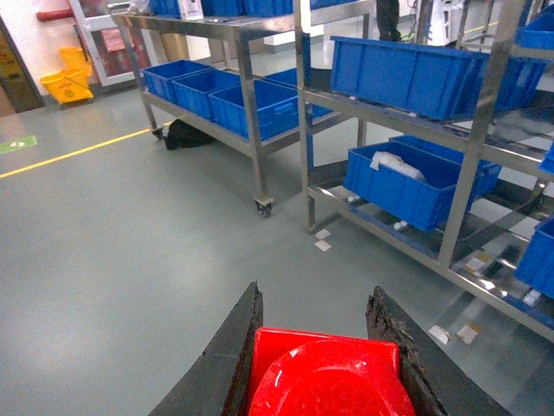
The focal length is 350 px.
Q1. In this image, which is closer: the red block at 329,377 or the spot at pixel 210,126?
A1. The red block at 329,377 is in front.

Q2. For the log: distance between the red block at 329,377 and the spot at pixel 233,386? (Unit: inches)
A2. About 0.7 in.

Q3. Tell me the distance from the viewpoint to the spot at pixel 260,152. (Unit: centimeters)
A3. Roughly 158.4 cm.

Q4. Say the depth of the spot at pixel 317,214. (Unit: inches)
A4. The camera is 69.7 in from the spot at pixel 317,214.

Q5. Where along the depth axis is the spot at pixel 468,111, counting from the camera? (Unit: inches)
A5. 38.3 in from the camera.

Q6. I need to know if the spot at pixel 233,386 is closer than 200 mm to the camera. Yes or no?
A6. yes

